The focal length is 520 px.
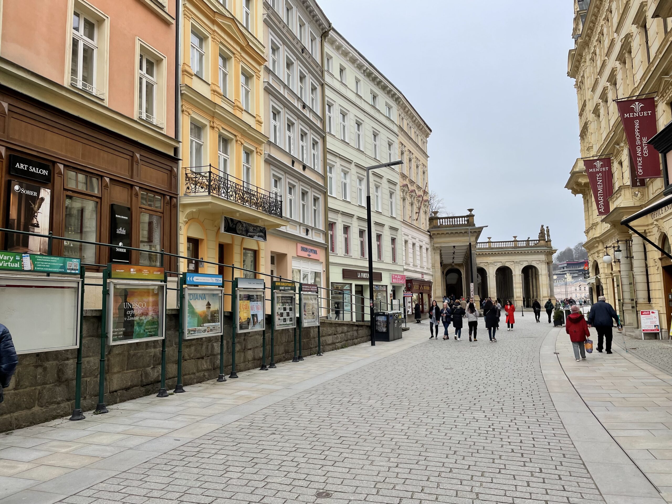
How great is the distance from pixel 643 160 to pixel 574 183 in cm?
1908

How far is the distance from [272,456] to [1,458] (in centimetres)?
301

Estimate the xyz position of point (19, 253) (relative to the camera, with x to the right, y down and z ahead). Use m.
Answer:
(-4.06, 0.02, 6.70)

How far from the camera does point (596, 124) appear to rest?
31.0m

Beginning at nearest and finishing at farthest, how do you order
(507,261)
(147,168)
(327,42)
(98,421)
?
(98,421) → (147,168) → (327,42) → (507,261)

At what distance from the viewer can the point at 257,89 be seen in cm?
2184

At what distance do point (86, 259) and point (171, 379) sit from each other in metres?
4.38

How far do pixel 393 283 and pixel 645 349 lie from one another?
22.2 m

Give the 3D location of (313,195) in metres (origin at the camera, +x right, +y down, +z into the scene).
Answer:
(-1.21, -3.00, 27.97)

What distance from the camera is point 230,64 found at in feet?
65.7

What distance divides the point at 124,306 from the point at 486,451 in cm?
597

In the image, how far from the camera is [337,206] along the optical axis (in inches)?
1223

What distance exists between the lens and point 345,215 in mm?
32156

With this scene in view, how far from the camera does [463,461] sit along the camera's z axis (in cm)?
554

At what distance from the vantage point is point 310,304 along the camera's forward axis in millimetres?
15914

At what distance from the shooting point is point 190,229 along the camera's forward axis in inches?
666

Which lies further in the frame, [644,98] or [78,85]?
[644,98]

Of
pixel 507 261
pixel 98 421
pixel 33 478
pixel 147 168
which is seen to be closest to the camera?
pixel 33 478

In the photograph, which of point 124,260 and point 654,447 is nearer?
point 654,447

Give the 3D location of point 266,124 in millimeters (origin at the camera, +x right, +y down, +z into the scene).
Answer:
(-3009, -5512, 22656)

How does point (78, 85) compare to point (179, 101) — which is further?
point (179, 101)

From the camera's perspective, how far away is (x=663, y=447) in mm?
5883

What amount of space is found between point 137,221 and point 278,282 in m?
4.13
